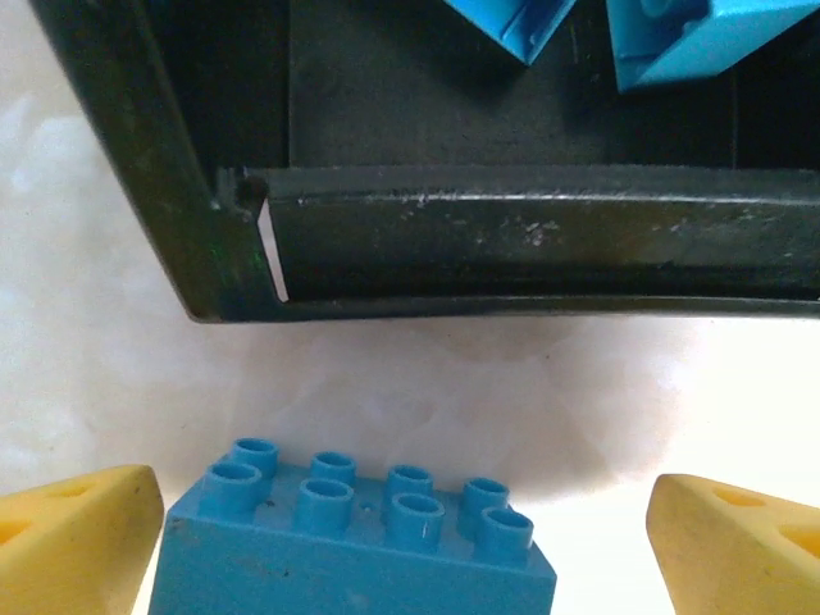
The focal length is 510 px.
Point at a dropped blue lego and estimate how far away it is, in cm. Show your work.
Location: (269, 537)
Edge pixels: (165, 527), (532, 527)
Span in pixels = 532 - 165 = 367 px
True span ~ 5.9 cm
Depth = focal length * true span / span in pixels = 510 * 5.9 / 367 = 8.2 cm
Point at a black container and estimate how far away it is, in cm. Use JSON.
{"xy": [437, 176], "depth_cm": 6.5}
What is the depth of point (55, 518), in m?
0.070
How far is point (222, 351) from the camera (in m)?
0.108
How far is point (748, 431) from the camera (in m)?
0.114
